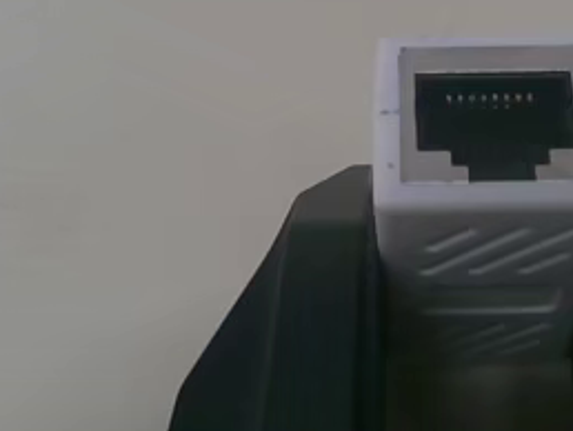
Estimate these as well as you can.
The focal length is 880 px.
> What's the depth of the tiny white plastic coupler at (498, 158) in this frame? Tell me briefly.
In camera coordinates, the tiny white plastic coupler at (498, 158) has a depth of 0.072m.
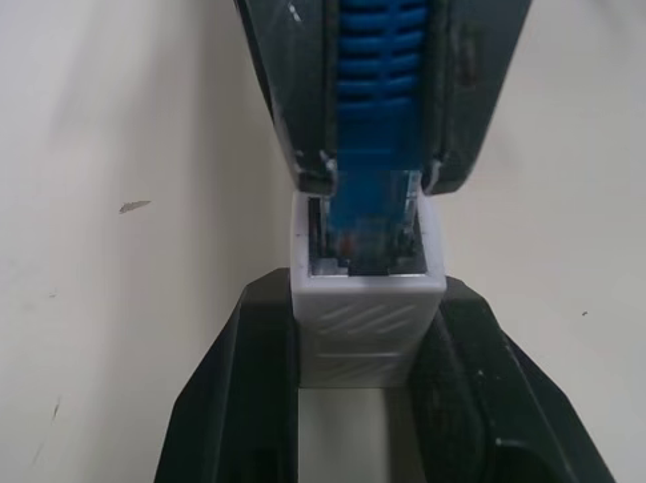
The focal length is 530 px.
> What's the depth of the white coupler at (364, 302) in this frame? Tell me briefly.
In camera coordinates, the white coupler at (364, 302) has a depth of 0.070m.
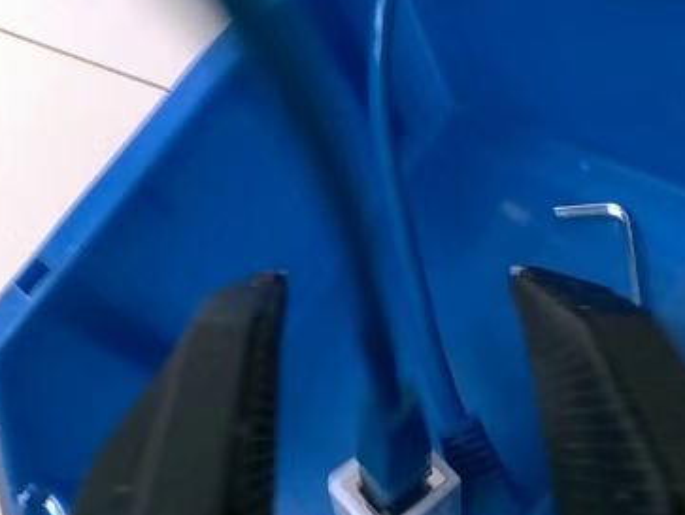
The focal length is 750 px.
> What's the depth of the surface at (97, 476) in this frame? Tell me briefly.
In camera coordinates, the surface at (97, 476) has a depth of 0.065m.
